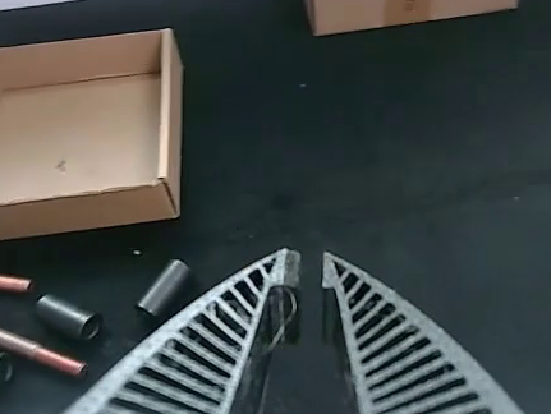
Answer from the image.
pixel <188, 396> z-depth: 92 millimeters
pixel <545, 92> depth value: 427 millimeters
pixel <119, 251> camera range: 384 millimeters
pixel <101, 308>/pixel <123, 116> farther from lens: Pixel <123, 116>
